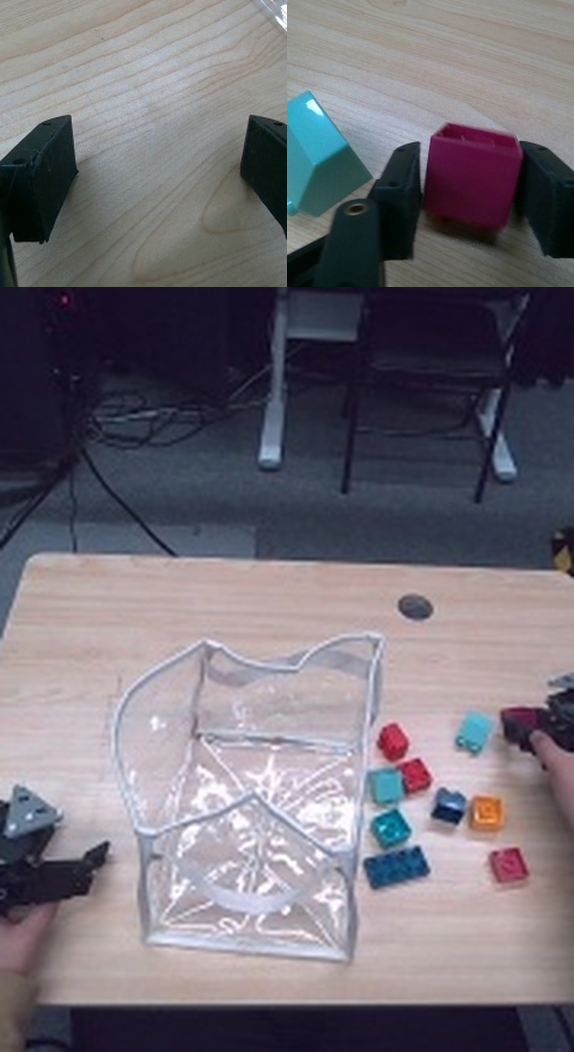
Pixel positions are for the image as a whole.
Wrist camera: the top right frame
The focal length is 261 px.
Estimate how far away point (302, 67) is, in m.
0.148
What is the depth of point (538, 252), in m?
0.100
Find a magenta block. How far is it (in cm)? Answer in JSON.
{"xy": [471, 176], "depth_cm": 8.2}
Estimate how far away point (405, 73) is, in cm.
14.5
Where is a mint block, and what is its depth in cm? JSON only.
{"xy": [314, 155], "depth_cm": 8.8}
